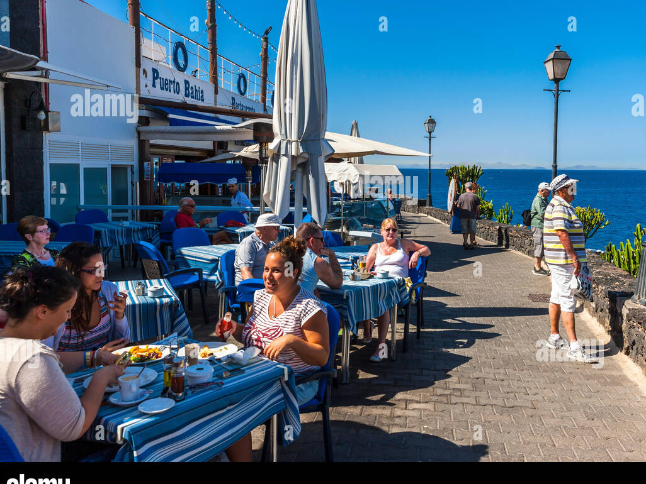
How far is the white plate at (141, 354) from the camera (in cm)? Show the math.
Opposite edges: (112, 352), (170, 352)
True size ≈ 32.9 cm
Apparent size = 170 − 112 = 58 px
Focal length ≈ 510 px
Distance from the camera = focal length × true size / apparent size = 510 × 32.9 / 58 = 289.3 cm
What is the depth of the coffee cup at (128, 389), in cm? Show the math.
Opposite edges: (128, 374), (128, 402)
True size ≈ 12.5 cm
Apparent size = 402 − 374 = 28 px
Distance from the camera = focal length × true size / apparent size = 510 × 12.5 / 28 = 227.7 cm
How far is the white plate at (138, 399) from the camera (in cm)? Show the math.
Opposite edges: (107, 398), (151, 392)
True size ≈ 20.2 cm
Apparent size = √((151 − 107)² + (398 − 392)²) = 44 px
Distance from the camera = focal length × true size / apparent size = 510 × 20.2 / 44 = 234.1 cm
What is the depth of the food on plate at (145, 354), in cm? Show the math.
Opposite edges: (129, 355), (162, 351)
True size ≈ 18.7 cm
Apparent size = √((162 − 129)² + (355 − 351)²) = 33 px
Distance from the camera = focal length × true size / apparent size = 510 × 18.7 / 33 = 289.0 cm
